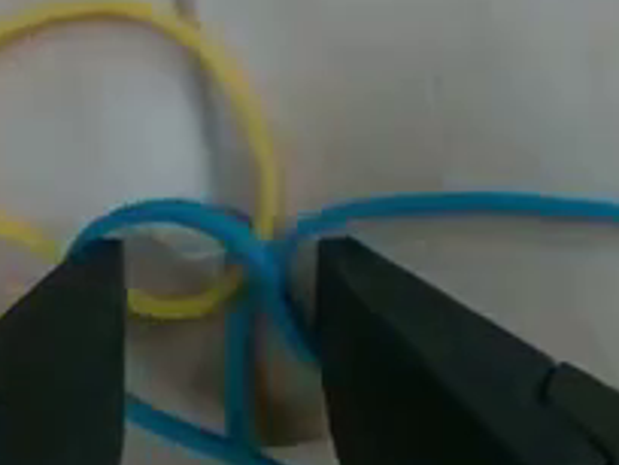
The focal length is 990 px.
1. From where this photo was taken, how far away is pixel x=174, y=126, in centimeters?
10.6 cm or so.
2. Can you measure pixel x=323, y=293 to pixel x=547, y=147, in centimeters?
2.7 cm or so.
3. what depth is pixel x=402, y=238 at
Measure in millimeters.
Roughly 107 mm.
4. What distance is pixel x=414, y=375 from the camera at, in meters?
It's 0.082 m away.
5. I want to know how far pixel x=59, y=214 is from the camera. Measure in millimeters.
Around 107 mm.
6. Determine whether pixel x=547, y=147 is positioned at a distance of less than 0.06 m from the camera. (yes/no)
No.
